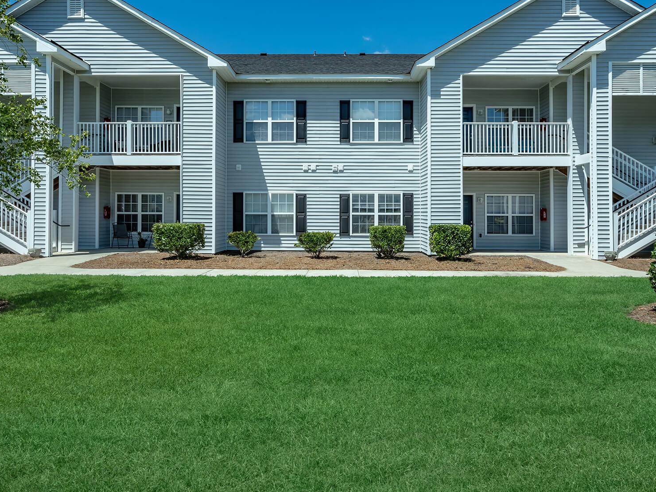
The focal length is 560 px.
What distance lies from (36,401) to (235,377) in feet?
5.54

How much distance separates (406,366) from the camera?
5725 millimetres

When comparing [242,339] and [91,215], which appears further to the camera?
[91,215]

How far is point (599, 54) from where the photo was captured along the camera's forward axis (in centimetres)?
1664

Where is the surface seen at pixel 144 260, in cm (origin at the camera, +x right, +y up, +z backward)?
(-536, -38, -1645)

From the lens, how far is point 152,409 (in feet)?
15.3

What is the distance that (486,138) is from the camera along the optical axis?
61.4 feet

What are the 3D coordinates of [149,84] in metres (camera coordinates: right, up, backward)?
(-6.47, 5.90, -20.02)

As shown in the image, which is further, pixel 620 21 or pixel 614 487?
pixel 620 21

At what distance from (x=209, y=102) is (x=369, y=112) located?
5.64 meters

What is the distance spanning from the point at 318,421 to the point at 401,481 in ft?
3.42

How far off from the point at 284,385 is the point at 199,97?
15.3 m

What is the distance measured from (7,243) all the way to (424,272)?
42.4 feet

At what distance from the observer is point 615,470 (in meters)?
3.56

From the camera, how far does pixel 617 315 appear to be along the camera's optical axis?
8.11 metres

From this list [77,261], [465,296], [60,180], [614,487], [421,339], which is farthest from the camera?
[60,180]

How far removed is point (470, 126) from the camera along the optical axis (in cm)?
1866

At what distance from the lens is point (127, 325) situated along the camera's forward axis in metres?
7.66

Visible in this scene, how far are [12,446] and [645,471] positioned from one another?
4210 millimetres

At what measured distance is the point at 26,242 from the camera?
17.7 metres

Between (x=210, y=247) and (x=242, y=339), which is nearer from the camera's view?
(x=242, y=339)

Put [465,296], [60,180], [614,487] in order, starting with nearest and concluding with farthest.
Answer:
[614,487] → [465,296] → [60,180]

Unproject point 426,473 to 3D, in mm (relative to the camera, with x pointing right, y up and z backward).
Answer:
(618, -1408, -3542)
